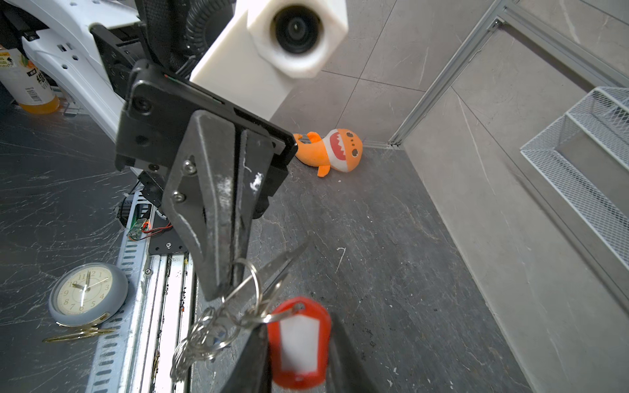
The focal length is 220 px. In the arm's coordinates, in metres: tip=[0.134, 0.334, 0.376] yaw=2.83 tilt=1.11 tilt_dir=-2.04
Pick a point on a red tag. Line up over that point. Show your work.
Red tag: pixel (300, 334)
Spot straight below the gripper: (297, 322)
Offset right in the picture ≈ -0.006 m
Offset up in the picture ≈ -0.006 m
Picture right, in the arm's axes = (cos(yaw), sin(yaw)) = (cos(2.83), sin(2.83)) = (-0.952, 0.307)
Picture up, in the arm's axes = (-sin(yaw), cos(yaw)) = (-0.307, -0.952)
Move = offset right * picture right + offset up * picture up = -0.006 * (-0.952, 0.307) + (-0.006) * (-0.307, -0.952) = (0.008, 0.004) m
Target = tip + move = (0.134, 0.334) + (0.008, 0.004) = (0.142, 0.338) m
Length of the move = sqrt(0.008^2 + 0.004^2) = 0.009 m
Already lined up (within 0.02 m)? 0.009 < 0.02, so yes
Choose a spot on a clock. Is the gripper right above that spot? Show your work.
Clock: pixel (88, 295)
Spot straight below the gripper: (297, 322)
Offset right in the picture ≈ -0.227 m
Offset up in the picture ≈ 0.070 m
Picture right, in the arm's axes = (cos(yaw), sin(yaw)) = (cos(2.83), sin(2.83)) = (-0.952, 0.307)
Picture up, in the arm's axes = (-sin(yaw), cos(yaw)) = (-0.307, -0.952)
Move = offset right * picture right + offset up * picture up = -0.227 * (-0.952, 0.307) + 0.070 * (-0.307, -0.952) = (0.195, -0.136) m
Target = tip + move = (0.134, 0.334) + (0.195, -0.136) = (0.329, 0.198) m
Length of the move = sqrt(0.195^2 + (-0.136)^2) = 0.238 m
Lined up (within 0.02 m)? 0.238 >= 0.02, so no
